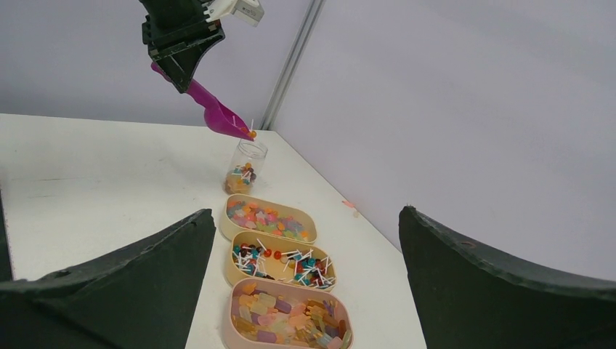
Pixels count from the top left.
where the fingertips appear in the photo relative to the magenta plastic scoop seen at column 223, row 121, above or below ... below
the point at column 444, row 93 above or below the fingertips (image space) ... above
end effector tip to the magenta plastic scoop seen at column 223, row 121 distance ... 43.0 centimeters
